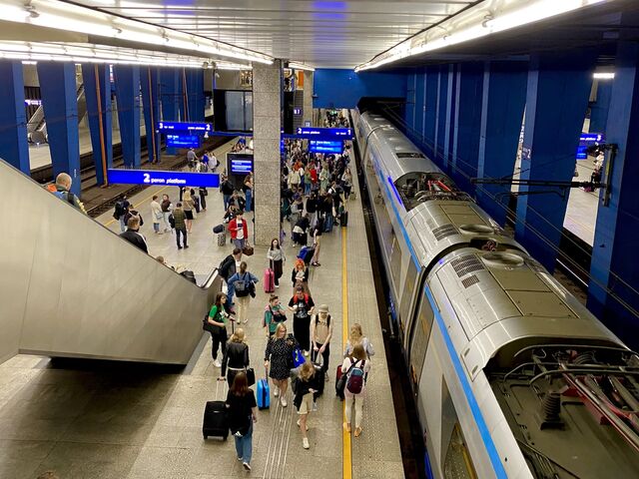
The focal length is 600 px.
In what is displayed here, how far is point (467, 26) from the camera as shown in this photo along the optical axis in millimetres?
4551

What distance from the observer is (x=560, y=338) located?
4805 mm

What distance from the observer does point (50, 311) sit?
187 inches

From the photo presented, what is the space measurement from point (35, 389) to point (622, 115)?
8.77m

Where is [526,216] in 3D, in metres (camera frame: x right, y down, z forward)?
(3.72, -0.42, 10.77)

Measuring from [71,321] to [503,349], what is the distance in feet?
11.8

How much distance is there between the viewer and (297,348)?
298 inches

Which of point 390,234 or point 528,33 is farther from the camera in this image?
point 390,234

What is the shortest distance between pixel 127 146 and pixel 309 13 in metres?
23.7

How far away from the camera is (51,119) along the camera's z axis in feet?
60.6

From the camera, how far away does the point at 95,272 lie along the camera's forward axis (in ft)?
18.4

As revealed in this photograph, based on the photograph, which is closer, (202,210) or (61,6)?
(61,6)

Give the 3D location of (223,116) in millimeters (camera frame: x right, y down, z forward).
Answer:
(-2927, -3747, 18219)

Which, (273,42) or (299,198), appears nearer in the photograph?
(273,42)

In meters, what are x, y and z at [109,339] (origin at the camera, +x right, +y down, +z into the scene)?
(-2.17, 1.04, 6.19)

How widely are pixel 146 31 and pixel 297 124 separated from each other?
25912mm

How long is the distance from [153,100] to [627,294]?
27752 mm

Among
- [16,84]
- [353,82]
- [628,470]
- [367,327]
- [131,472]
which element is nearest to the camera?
[628,470]

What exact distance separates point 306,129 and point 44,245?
620 inches

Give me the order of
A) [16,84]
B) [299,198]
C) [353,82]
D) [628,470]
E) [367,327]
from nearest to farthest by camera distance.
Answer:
1. [628,470]
2. [367,327]
3. [16,84]
4. [299,198]
5. [353,82]

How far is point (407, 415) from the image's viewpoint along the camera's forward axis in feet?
27.1

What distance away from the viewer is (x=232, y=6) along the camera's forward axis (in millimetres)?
4387

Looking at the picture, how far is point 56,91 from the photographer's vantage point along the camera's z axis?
61.0ft
